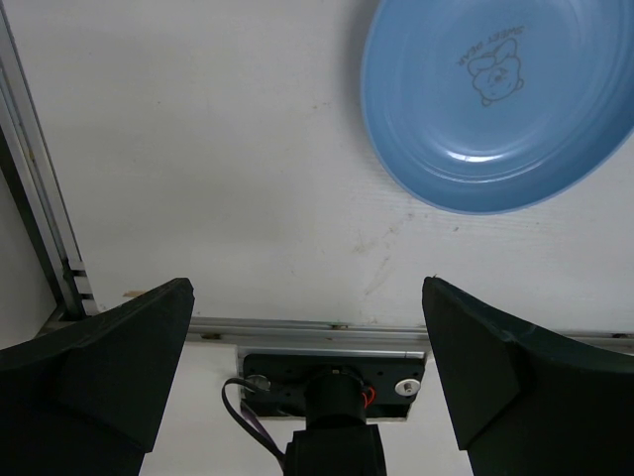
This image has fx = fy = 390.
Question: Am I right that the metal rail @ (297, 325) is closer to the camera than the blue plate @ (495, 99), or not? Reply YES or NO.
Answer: NO.

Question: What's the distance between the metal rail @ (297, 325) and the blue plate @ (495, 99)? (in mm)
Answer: Approximately 267 mm.

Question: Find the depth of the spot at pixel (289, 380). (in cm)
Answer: Approximately 43.6 cm.

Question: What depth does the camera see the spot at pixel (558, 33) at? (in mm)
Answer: Approximately 252 mm.

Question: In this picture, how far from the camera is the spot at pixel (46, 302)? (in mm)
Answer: Approximately 411 mm.

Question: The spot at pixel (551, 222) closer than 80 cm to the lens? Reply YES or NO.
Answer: YES.

